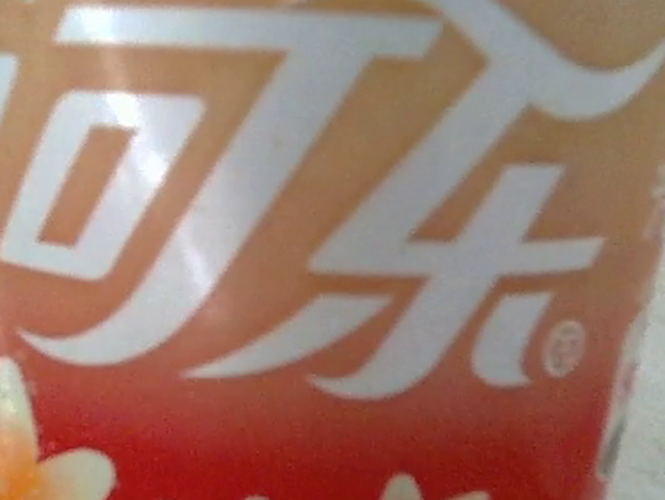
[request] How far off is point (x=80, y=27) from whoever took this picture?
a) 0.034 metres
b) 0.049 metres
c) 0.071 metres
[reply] b)
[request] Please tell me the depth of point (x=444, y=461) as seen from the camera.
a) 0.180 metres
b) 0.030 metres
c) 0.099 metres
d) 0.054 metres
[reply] d)
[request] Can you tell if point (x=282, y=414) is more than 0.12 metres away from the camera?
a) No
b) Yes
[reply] a)
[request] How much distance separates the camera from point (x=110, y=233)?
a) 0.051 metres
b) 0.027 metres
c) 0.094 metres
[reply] a)
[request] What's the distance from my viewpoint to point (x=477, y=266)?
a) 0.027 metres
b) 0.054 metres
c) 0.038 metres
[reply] b)
